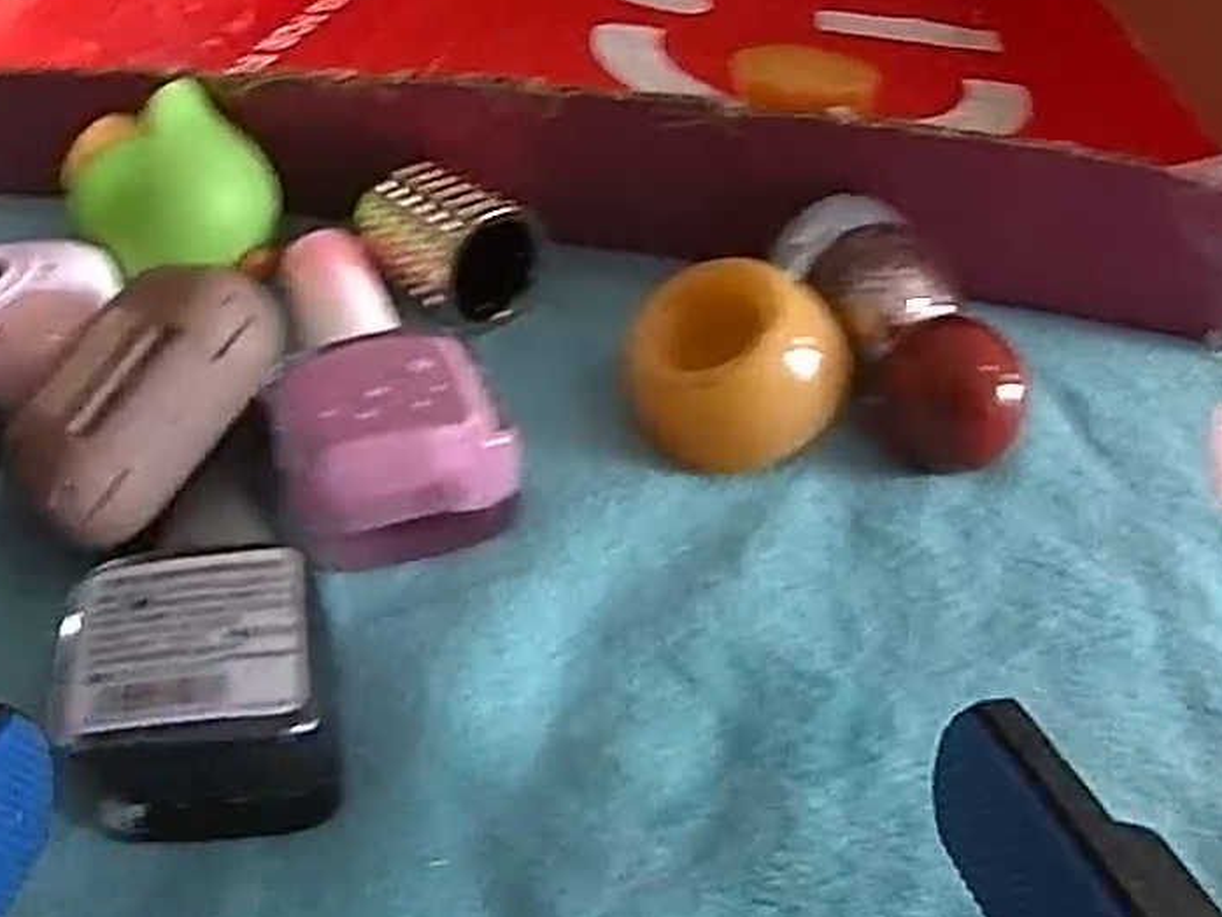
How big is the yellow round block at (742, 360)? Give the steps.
Physical span ≈ 3.6 cm
Edges: (635, 414), (831, 316)
Span in pixels = √((831 − 635)² + (414 − 316)²) = 219 px
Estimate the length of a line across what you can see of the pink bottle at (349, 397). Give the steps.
Physical span ≈ 3.3 cm
Edges: (268, 414), (480, 372)
Span in pixels = √((480 − 268)² + (414 − 372)²) = 216 px
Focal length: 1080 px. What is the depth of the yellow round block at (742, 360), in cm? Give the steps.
Distance = focal length × physical span ÷ span in pixels = 1080 × 3.6 ÷ 219 = 17.8 cm
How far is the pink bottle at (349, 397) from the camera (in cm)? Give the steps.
Distance = focal length × physical span ÷ span in pixels = 1080 × 3.3 ÷ 216 = 16.5 cm
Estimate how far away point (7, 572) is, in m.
0.160
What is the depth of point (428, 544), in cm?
16.1
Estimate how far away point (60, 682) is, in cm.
12.1
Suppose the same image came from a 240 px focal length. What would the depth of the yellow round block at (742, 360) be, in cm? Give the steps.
Distance = focal length × physical span ÷ span in pixels = 240 × 3.6 ÷ 219 = 3.9 cm
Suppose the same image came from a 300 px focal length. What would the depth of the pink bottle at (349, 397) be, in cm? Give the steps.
Distance = focal length × physical span ÷ span in pixels = 300 × 3.3 ÷ 216 = 4.6 cm
